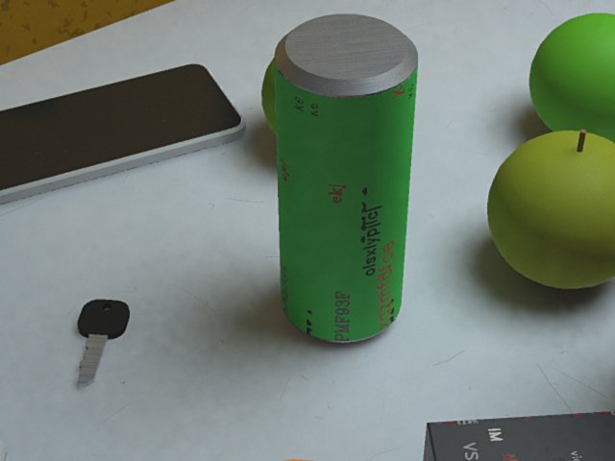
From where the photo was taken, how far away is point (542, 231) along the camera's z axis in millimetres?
475

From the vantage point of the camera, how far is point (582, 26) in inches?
22.03

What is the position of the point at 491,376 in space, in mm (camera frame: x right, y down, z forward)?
(76, 60, 475)

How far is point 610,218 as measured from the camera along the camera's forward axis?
47.1 centimetres

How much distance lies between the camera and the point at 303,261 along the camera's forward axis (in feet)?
1.512

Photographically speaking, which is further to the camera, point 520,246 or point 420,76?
point 420,76

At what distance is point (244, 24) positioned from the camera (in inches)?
27.01

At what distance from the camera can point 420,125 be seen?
608mm

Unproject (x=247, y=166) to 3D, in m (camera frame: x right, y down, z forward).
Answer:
(-0.031, -0.033, 0.582)

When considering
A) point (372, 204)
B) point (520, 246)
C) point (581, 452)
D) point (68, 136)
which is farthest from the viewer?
point (68, 136)

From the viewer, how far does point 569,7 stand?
70.0cm

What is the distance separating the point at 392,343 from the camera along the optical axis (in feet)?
1.605

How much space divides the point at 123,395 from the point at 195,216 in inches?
4.51

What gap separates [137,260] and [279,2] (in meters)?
0.243

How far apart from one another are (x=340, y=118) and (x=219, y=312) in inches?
5.21

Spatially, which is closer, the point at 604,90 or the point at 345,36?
the point at 345,36

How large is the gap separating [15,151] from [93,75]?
0.086 meters
